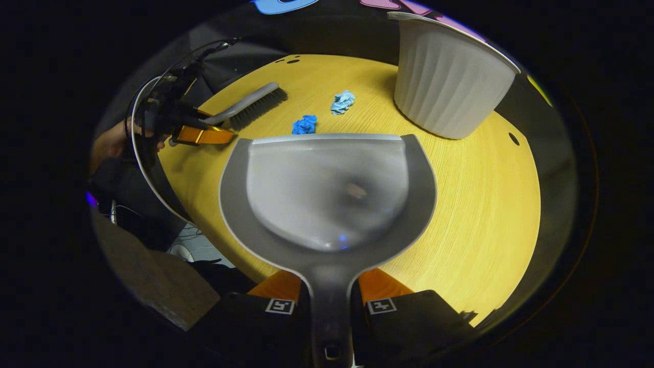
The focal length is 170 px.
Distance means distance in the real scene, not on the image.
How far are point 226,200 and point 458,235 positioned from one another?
28.6 cm

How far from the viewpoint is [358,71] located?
1.167 ft

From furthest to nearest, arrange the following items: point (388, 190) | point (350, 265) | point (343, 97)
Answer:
point (343, 97)
point (388, 190)
point (350, 265)

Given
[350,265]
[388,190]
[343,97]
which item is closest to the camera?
[350,265]

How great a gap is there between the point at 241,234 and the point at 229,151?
219 millimetres

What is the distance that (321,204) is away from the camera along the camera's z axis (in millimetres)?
166

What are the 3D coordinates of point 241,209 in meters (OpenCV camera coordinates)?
(-0.085, 0.024, 0.144)

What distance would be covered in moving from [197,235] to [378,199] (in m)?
1.337

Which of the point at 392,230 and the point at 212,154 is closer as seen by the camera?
the point at 392,230

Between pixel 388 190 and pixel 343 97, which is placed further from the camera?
pixel 343 97

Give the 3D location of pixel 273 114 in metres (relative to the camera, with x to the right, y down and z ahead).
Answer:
(-0.112, -0.172, 0.291)

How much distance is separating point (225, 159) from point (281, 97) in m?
0.190

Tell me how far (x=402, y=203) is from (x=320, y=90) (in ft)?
1.085

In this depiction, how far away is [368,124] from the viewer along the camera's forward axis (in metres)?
0.254

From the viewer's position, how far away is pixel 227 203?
0.429ft

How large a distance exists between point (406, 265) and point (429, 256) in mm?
34

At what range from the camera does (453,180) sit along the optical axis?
198 millimetres

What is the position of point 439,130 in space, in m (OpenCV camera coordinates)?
(0.188, -0.110, 0.213)

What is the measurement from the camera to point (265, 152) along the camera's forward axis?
0.586 feet

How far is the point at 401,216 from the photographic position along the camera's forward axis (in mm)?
152

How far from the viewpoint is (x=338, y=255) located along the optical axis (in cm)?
14.0

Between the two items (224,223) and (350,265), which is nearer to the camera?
(350,265)

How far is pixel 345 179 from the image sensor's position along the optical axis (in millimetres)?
172
